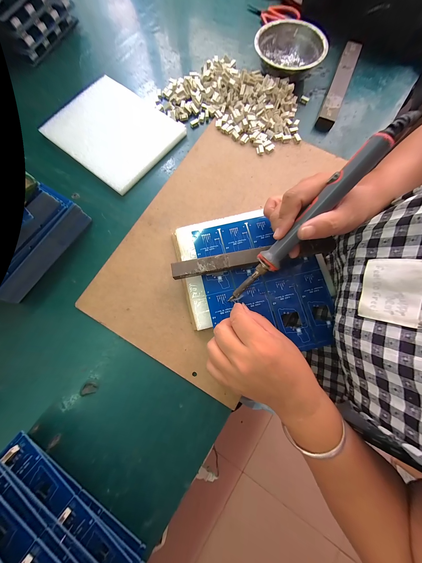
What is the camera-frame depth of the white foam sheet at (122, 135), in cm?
31.9
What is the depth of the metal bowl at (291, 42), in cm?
32.8
